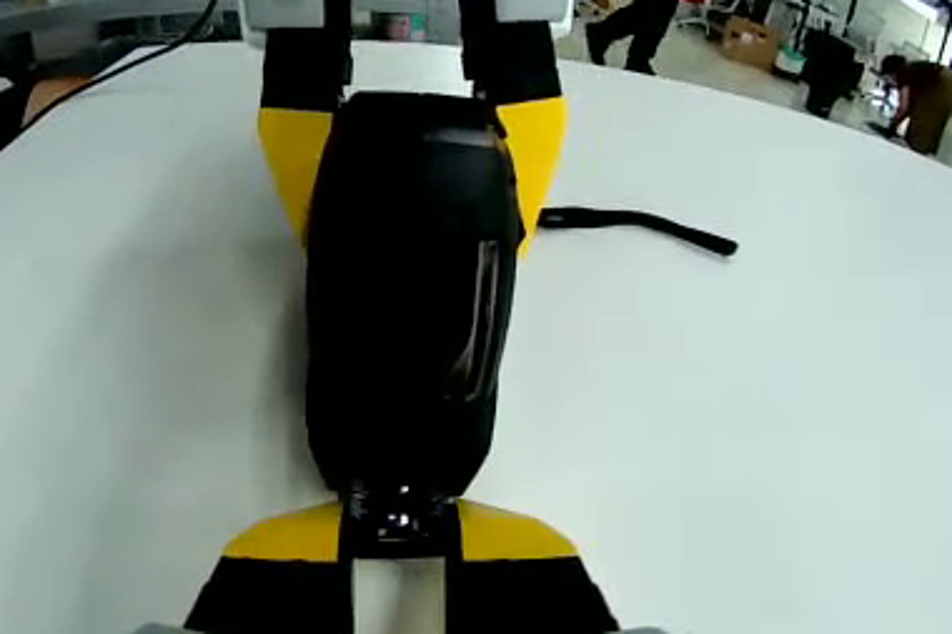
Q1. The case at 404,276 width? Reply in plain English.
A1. The width across the case at 404,276 works out to 4 cm.

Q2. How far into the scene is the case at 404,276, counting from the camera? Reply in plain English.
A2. The z-distance from the camera to the case at 404,276 is 10 cm.

